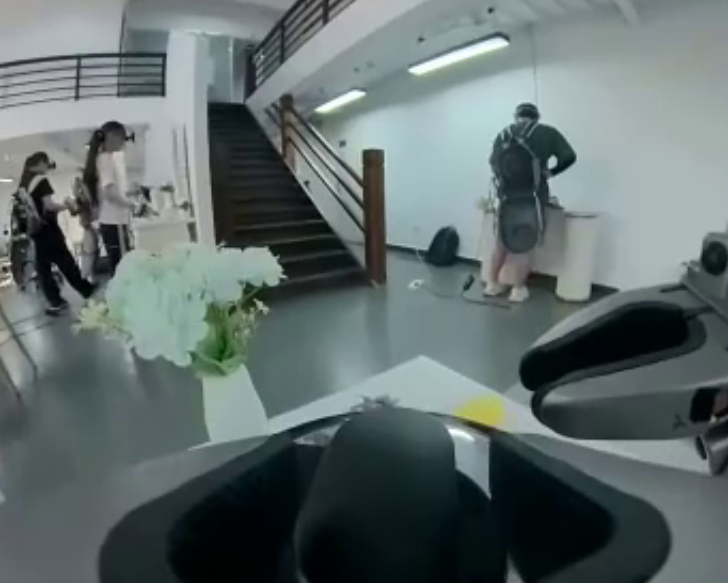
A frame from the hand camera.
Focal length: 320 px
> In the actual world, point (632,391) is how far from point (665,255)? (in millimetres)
3002
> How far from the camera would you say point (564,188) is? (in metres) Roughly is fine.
2.60
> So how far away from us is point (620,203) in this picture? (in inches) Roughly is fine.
87
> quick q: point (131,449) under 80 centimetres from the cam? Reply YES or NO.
NO
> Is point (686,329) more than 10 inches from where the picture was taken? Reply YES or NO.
NO
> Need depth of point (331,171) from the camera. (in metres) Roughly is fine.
3.39
